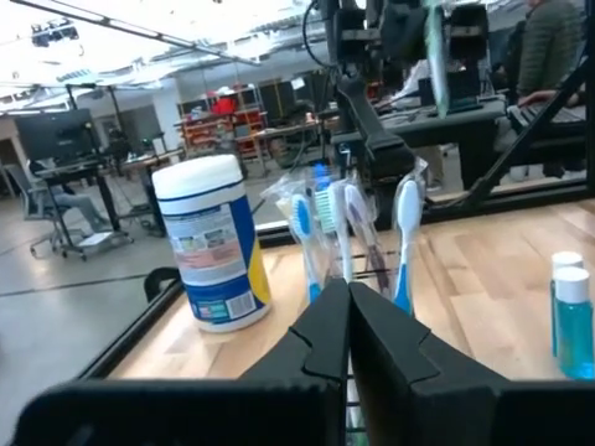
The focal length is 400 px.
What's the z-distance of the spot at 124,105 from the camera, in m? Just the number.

4.67

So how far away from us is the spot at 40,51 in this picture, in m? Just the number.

4.44

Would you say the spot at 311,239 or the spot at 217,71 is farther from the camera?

spot at 217,71

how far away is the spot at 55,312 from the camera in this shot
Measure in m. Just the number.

2.59

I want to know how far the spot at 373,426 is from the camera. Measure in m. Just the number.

0.08

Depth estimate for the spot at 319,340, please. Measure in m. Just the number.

0.07

